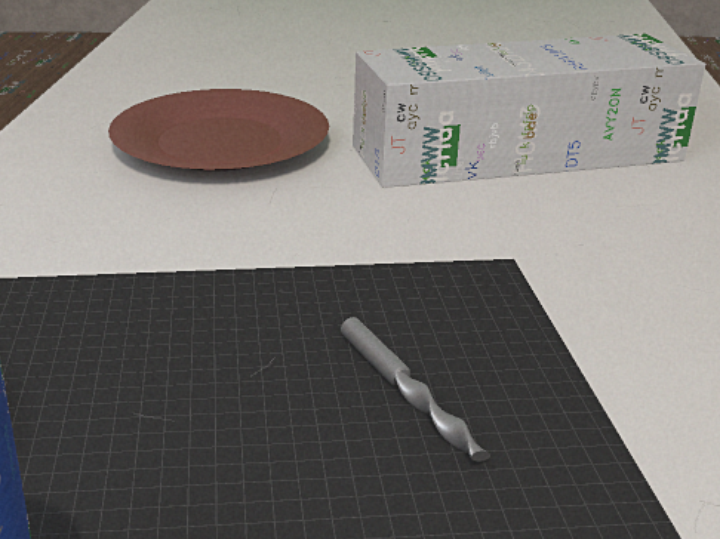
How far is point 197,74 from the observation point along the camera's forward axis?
2.539 feet

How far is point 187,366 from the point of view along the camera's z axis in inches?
16.23

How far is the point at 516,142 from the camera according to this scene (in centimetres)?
59.7

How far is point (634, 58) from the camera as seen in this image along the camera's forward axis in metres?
0.611

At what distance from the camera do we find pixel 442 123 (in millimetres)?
576

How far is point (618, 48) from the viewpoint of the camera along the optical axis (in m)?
0.631

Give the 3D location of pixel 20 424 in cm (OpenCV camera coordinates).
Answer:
(-14.0, 6.4, 37.3)

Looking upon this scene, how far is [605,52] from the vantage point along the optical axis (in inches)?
24.44

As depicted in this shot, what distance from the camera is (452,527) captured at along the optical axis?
13.28 inches

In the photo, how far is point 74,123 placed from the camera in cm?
66.8
